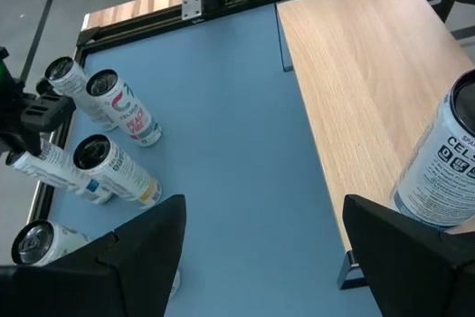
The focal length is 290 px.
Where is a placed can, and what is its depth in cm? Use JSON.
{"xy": [49, 167], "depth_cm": 40.8}
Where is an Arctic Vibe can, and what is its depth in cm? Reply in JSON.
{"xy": [465, 168], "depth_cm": 16.6}
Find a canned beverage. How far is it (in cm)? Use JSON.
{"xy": [45, 241], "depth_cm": 36.1}
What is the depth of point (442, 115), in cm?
16.7
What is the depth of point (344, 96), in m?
0.383
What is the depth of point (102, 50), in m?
0.799
